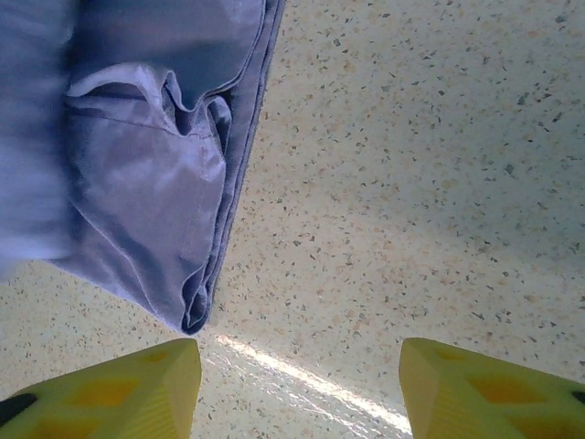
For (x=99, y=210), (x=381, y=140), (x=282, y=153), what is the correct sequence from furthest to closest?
(x=99, y=210), (x=282, y=153), (x=381, y=140)

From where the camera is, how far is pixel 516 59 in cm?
16.1

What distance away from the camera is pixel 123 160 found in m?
0.249

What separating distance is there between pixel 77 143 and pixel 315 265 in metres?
0.203

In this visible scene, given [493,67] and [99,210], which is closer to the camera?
[493,67]

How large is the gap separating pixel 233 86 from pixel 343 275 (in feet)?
0.427

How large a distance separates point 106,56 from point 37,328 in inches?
8.86

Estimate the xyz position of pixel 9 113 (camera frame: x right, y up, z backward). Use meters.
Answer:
(-0.175, 0.067, -0.218)

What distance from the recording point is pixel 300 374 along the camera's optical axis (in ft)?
0.647

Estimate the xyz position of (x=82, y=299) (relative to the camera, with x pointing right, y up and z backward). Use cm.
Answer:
(-16.2, -5.8, -27.2)

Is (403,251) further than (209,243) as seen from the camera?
No

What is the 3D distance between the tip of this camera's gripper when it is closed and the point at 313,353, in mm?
108

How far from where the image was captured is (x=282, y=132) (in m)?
0.208

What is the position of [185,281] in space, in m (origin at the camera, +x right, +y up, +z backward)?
(-0.066, -0.035, -0.216)

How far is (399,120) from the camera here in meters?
0.181

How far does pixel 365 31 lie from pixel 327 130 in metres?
0.056

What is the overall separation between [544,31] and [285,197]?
144 mm

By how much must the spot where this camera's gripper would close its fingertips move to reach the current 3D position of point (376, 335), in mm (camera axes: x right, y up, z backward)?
(40, -22, -89)

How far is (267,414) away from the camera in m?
0.205

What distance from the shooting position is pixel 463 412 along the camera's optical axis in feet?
0.197

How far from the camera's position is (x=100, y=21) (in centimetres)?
24.9

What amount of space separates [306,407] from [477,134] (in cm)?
16.5

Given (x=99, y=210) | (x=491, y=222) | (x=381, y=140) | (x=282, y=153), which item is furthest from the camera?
(x=99, y=210)

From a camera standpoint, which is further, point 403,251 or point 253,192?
point 253,192

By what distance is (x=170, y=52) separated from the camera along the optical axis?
231 mm

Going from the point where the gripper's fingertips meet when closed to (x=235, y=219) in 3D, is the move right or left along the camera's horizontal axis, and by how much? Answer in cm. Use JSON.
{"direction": "left", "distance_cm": 3.7}

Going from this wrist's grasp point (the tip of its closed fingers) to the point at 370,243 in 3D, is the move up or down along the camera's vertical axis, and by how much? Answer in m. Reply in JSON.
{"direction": "up", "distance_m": 0.024}
